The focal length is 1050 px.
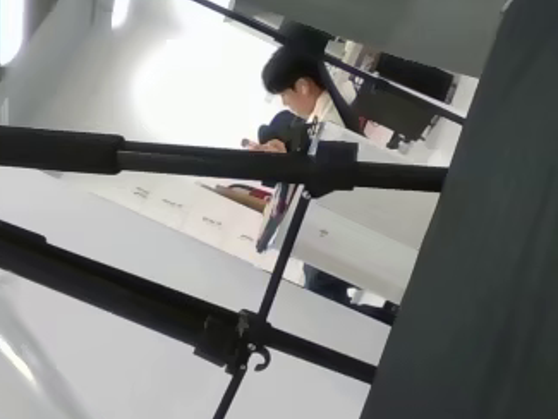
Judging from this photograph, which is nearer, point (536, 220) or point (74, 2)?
point (536, 220)

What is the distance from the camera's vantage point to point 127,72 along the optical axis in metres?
6.667

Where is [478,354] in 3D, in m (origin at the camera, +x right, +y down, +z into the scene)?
(0.081, 0.059, 0.423)

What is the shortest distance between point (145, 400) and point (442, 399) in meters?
1.598

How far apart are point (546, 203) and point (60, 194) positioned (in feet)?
6.434

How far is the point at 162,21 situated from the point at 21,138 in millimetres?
6087

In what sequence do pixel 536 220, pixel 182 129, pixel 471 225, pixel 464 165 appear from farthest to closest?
1. pixel 182 129
2. pixel 464 165
3. pixel 471 225
4. pixel 536 220

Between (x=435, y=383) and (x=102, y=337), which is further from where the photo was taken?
(x=102, y=337)

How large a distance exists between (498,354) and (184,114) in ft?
20.696

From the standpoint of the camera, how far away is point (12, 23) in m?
6.606

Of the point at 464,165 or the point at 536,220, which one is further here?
the point at 464,165

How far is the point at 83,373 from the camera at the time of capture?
1990mm

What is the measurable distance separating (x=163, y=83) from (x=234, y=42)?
521mm

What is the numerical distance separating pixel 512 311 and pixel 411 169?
353mm

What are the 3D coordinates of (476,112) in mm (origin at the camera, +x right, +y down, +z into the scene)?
(132, -65, 693)

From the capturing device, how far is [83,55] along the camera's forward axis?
6.672 m

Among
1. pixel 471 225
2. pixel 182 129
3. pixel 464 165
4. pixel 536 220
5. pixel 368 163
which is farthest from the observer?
pixel 182 129

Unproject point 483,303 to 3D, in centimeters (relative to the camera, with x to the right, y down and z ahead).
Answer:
(8.8, 4.1, 45.1)

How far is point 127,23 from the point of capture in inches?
264.52

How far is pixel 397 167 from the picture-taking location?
74.9 cm

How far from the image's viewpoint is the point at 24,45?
6.601 meters

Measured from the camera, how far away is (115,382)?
6.544 ft

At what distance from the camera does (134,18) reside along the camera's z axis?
264.86 inches
